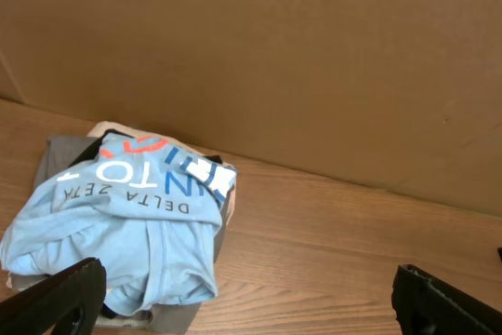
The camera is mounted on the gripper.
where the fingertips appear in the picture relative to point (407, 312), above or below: above
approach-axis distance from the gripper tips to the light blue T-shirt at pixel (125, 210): 20.0 cm
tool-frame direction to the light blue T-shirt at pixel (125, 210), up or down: down
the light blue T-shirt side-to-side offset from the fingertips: left 13.6 cm
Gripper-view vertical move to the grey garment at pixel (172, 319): down
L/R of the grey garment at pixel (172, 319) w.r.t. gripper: left
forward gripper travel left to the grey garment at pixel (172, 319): 20.9 cm
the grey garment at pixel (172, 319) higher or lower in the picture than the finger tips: lower
